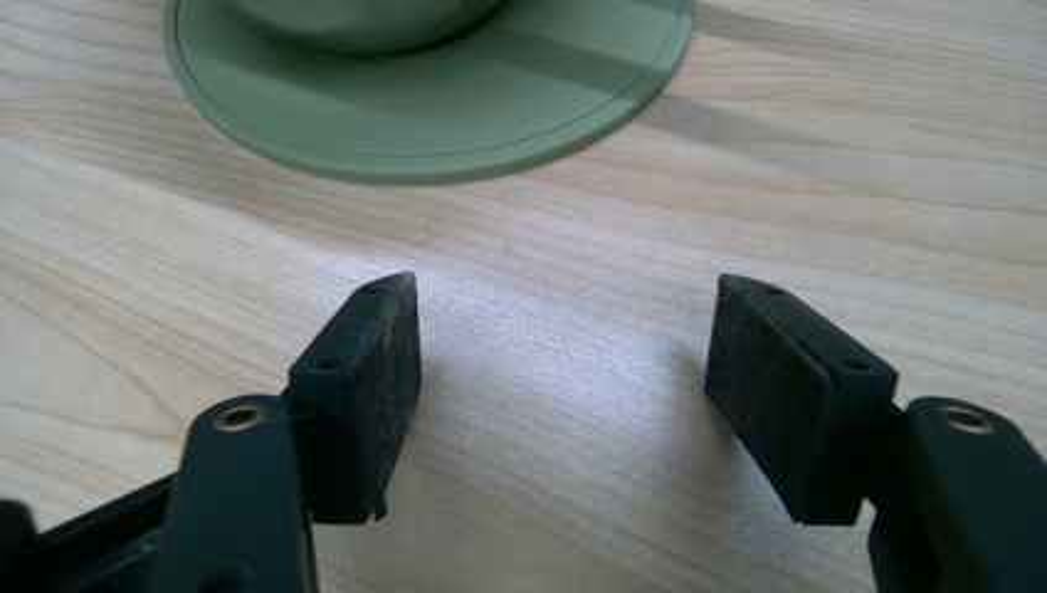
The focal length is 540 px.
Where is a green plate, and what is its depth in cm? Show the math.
Pixel: (467, 109)
Opposite edges: (186, 91), (660, 91)
Span in the image = 660 − 186 = 474 px
True span ≈ 12.8 cm
Distance from the camera = focal length × true span / span in the image = 540 × 12.8 / 474 = 14.6 cm
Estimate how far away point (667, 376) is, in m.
0.108
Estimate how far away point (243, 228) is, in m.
0.125
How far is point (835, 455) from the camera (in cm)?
6.5
